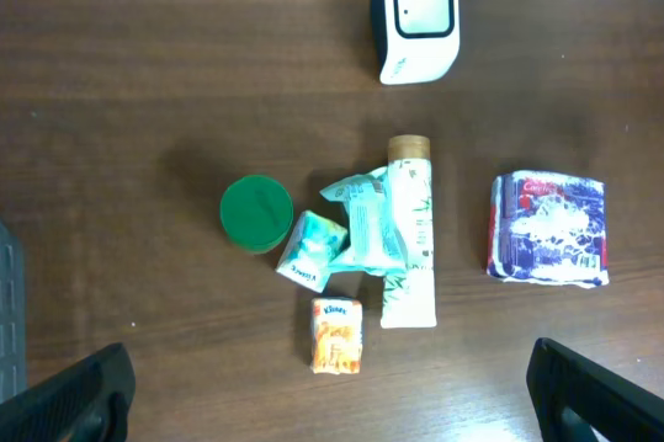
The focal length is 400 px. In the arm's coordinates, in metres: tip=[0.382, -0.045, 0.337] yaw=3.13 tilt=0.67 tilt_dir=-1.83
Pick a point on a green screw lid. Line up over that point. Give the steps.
Green screw lid: at (256, 208)
Spot straight below the gripper: (272, 313)
Offset right in the picture ~ -0.021 m
Offset up in the picture ~ 0.096 m
Picture right, in the arm's axes = (cos(yaw), sin(yaw)) = (cos(3.13), sin(3.13)) = (-1.000, 0.012)
Picture up, in the arm's axes = (-sin(yaw), cos(yaw)) = (-0.012, -1.000)
Move = offset right * picture right + offset up * picture up = -0.021 * (-1.000, 0.012) + 0.096 * (-0.012, -1.000) = (0.020, -0.096) m
New position = tip + move = (0.382, -0.045) + (0.020, -0.096) = (0.402, -0.141) m
Distance to move = sqrt(0.020**2 + (-0.096)**2) = 0.098 m
Lined up before moving (within 0.02 m)? 0.098 >= 0.02, so no
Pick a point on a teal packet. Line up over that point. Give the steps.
Teal packet: at (317, 238)
Spot straight below the gripper: (272, 313)
Offset right in the picture ~ 0.042 m
Offset up in the picture ~ 0.078 m
Picture right, in the arm's axes = (cos(yaw), sin(yaw)) = (cos(3.13), sin(3.13)) = (-1.000, 0.012)
Picture up, in the arm's axes = (-sin(yaw), cos(yaw)) = (-0.012, -1.000)
Move = offset right * picture right + offset up * picture up = 0.042 * (-1.000, 0.012) + 0.078 * (-0.012, -1.000) = (-0.043, -0.077) m
New position = tip + move = (0.382, -0.045) + (-0.043, -0.077) = (0.339, -0.122) m
Distance to move = sqrt((-0.043)**2 + (-0.077)**2) = 0.088 m
Lined up before moving (within 0.02 m)? 0.088 >= 0.02, so no
